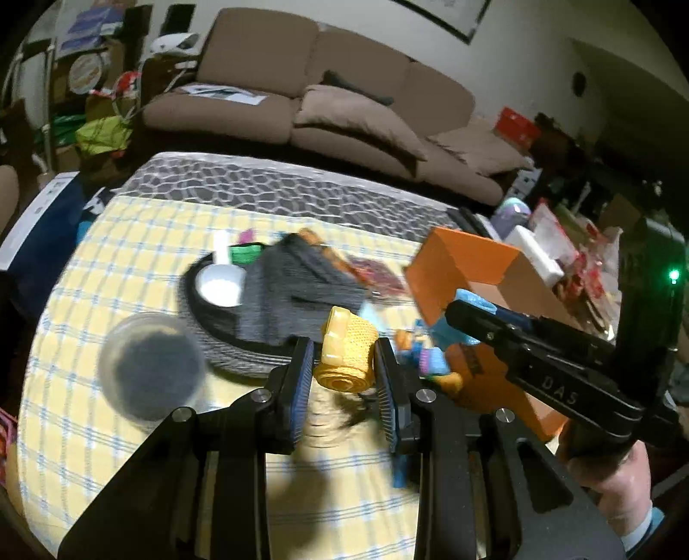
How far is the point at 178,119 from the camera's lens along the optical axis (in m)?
0.688

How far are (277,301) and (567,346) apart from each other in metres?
0.214

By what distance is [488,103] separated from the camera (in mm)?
1594

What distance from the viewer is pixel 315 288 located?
20.7 centimetres

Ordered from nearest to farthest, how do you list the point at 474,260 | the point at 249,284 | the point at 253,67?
the point at 249,284 < the point at 474,260 < the point at 253,67

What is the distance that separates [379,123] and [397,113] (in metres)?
0.667

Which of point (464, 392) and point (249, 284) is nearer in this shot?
point (249, 284)

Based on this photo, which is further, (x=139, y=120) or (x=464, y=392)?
(x=139, y=120)

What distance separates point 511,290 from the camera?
1.449ft

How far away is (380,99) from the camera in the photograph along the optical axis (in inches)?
43.60

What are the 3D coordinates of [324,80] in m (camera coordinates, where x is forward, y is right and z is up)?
(1.099, -0.095, 1.020)

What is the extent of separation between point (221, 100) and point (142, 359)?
99.0 centimetres

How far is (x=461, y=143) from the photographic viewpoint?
136.0cm

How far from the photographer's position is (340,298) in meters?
0.208

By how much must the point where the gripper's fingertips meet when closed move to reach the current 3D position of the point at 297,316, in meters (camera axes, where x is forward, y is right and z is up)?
(0.077, -0.035, 0.004)

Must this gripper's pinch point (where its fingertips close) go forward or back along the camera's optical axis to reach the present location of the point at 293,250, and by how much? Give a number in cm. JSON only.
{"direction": "forward", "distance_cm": 8.2}

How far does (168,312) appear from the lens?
8.67 inches

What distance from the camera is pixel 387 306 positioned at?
338 millimetres

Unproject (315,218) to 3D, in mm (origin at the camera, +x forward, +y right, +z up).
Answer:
(417, -44, 95)

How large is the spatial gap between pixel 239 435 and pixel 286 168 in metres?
0.531

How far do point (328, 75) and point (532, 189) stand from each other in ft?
5.961

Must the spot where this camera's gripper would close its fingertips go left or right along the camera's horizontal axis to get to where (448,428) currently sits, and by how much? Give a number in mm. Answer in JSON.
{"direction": "right", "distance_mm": 30}

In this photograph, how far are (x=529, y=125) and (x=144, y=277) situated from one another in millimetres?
2510

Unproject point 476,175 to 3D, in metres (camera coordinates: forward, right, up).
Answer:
(1.237, 0.728, 0.558)

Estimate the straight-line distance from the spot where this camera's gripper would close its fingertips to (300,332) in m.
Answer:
0.078

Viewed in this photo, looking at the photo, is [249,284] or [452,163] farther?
[452,163]

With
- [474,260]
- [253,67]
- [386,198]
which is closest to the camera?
[474,260]
